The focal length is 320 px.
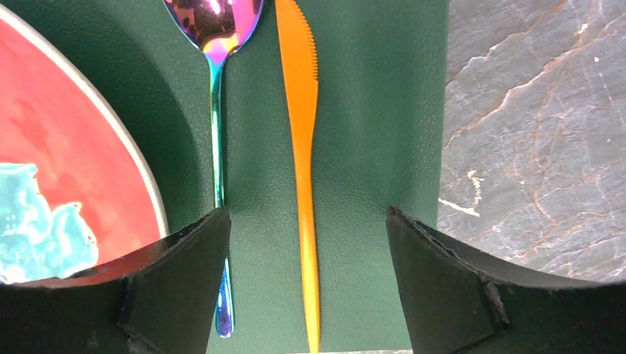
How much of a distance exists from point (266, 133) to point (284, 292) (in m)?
0.091

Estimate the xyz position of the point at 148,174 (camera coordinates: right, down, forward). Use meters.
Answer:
(-0.063, -0.001, 0.122)

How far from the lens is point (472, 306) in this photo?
7.1cm

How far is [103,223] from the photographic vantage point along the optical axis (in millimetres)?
149

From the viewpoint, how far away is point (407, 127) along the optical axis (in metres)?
0.140

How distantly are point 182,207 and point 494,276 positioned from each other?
138 mm

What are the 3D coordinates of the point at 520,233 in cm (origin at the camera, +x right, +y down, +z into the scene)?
(10.6, 2.8, 16.0)

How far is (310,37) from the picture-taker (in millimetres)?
126

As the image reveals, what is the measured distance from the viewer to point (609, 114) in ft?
0.447

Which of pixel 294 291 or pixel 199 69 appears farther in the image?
pixel 294 291

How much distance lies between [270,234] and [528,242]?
13.2cm

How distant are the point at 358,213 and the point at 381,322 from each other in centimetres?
7.4

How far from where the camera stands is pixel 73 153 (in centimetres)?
13.3

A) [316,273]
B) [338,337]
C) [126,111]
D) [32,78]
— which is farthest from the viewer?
[338,337]

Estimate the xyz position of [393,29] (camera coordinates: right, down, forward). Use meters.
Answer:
(0.032, -0.058, 0.125)

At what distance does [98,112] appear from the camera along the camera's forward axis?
0.369 feet

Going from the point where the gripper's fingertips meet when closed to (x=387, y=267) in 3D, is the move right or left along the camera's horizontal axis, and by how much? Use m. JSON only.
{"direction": "right", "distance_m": 0.042}

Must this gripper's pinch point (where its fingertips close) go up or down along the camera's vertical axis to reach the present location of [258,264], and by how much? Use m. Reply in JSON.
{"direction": "down", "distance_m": 0.030}

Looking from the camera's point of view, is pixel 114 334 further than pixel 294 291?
No

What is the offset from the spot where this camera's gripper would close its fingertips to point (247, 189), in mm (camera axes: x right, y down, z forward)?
(-29, -11, 5)

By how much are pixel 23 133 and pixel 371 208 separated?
155 mm

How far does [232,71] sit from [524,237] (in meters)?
0.162

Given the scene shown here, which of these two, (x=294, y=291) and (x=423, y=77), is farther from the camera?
(x=294, y=291)

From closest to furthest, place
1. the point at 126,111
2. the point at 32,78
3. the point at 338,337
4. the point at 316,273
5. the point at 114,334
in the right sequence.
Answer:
the point at 114,334
the point at 32,78
the point at 126,111
the point at 316,273
the point at 338,337

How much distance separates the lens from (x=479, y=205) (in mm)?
155

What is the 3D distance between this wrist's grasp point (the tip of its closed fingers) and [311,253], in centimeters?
2.6

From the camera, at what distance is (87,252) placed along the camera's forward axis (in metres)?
0.158
